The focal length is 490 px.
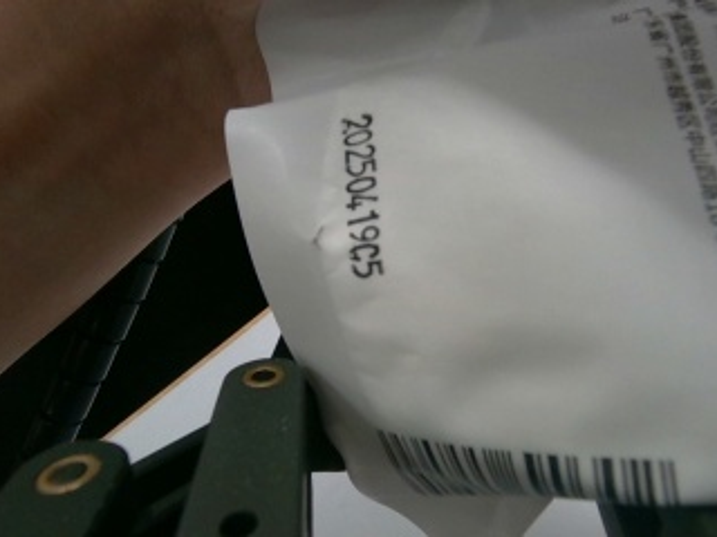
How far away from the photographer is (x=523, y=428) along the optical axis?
0.210ft

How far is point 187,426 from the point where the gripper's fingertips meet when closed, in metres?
0.306

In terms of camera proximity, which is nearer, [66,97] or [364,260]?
[364,260]

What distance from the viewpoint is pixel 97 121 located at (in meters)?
0.117

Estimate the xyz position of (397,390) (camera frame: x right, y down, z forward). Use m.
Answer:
(0.006, 0.018, 0.072)

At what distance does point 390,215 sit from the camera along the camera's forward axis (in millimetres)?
71

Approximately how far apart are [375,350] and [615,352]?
3.2 cm

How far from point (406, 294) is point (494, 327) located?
0.013m

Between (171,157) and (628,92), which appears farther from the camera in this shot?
(171,157)

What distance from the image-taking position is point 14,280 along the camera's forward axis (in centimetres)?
12.1

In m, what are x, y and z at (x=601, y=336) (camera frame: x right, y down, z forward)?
(0.031, 0.009, 0.059)

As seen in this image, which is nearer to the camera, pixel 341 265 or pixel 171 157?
pixel 341 265

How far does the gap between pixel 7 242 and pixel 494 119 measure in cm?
11.2

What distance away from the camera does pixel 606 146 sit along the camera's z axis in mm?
62

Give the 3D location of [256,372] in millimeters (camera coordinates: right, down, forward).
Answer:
(-17, 17, 82)

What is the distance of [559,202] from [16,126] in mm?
114

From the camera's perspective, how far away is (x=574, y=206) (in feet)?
0.203

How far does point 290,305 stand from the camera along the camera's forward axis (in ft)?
0.259

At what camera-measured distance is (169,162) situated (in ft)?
0.421

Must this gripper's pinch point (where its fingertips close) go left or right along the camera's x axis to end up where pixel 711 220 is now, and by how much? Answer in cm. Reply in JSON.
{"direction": "right", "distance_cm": 2.7}

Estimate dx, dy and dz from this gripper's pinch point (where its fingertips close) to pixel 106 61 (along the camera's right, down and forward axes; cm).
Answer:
(-7.3, -5.3, 0.2)

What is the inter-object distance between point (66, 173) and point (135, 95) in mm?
25

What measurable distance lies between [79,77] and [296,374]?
86 millimetres

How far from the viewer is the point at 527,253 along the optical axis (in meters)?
0.064

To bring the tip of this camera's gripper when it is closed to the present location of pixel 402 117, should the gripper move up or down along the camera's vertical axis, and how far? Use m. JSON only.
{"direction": "up", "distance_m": 0.029}
